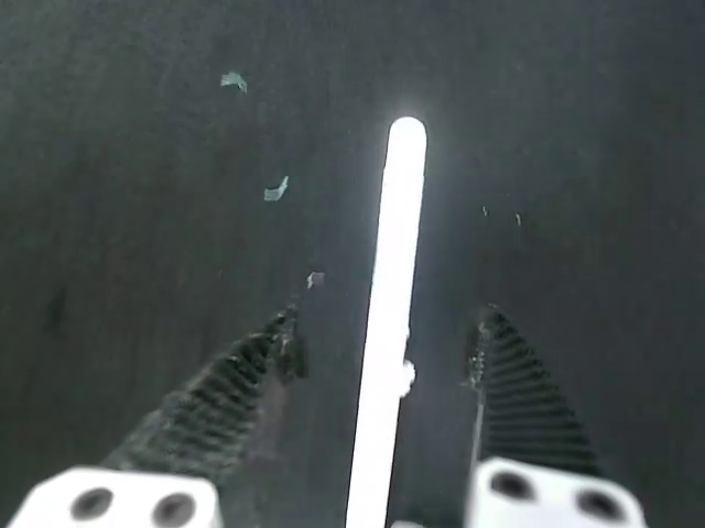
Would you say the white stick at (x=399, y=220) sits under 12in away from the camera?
Yes
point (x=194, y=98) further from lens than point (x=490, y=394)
Yes
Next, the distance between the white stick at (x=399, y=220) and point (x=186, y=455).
~3.8in
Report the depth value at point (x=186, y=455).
~3.3in
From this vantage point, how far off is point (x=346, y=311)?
~6.3in
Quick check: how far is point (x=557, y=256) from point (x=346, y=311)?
~2.7in
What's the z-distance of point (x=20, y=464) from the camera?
~6.2in
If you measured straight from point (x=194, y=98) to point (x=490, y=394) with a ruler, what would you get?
~4.7in
